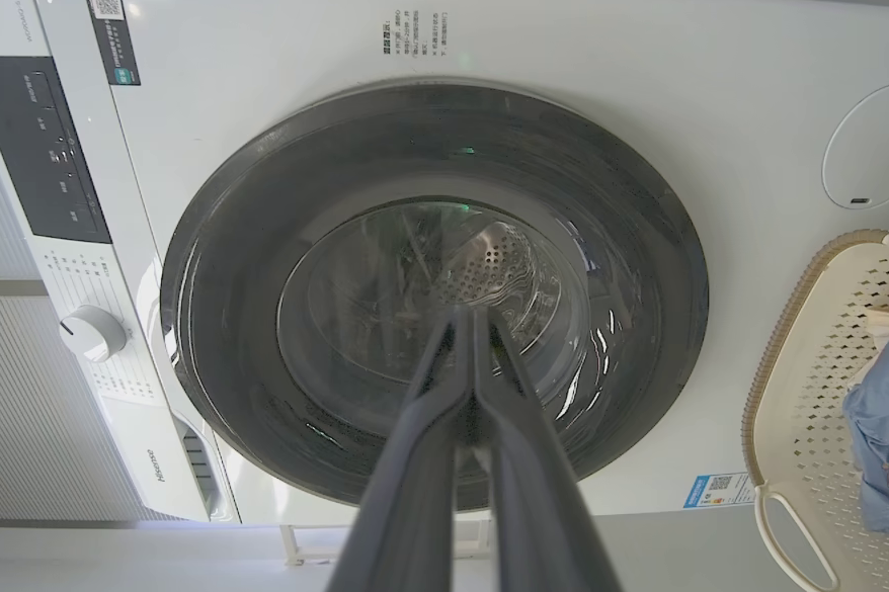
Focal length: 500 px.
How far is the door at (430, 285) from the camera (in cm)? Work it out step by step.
True span ≈ 41.2 cm
Endpoints: (175, 315), (702, 255)
Span in the image = √((702 − 175)² + (315 − 255)²) = 530 px
Depth = focal length × true span ÷ span in the image = 500 × 41.2 ÷ 530 = 38.9 cm
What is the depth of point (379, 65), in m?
0.342
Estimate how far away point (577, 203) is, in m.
0.370
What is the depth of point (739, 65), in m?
0.358
